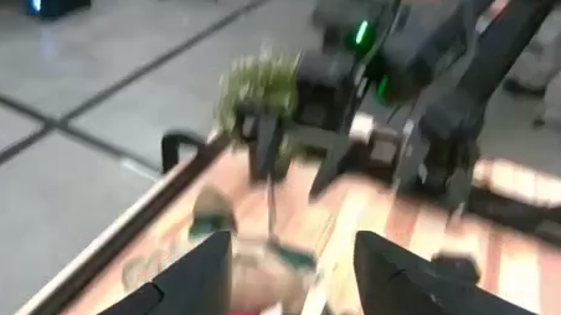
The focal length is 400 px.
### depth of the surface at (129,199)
191 cm or so.

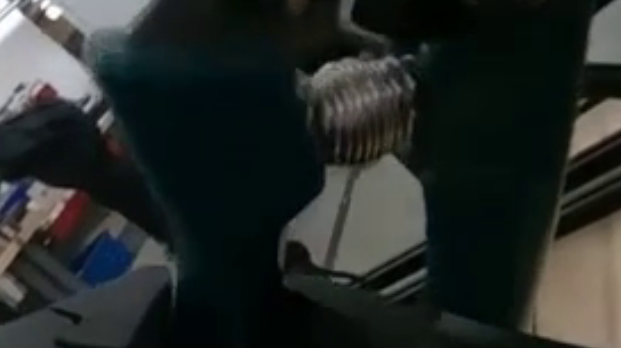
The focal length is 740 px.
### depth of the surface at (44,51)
438 cm or so.

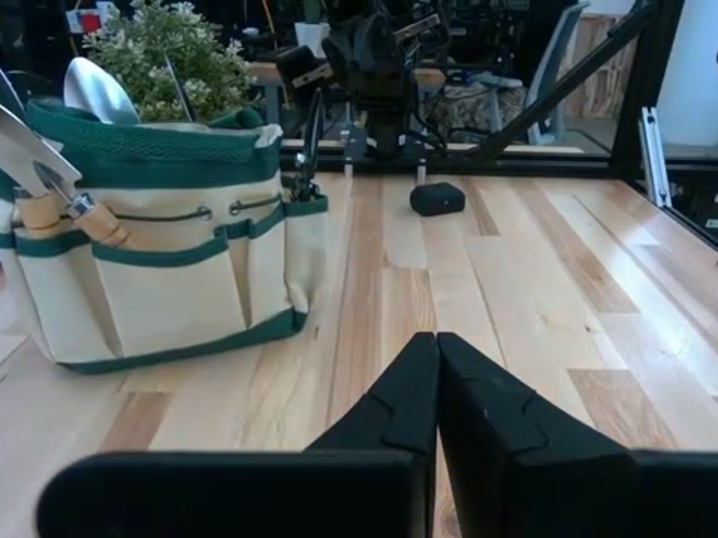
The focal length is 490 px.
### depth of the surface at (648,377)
34 cm or so.

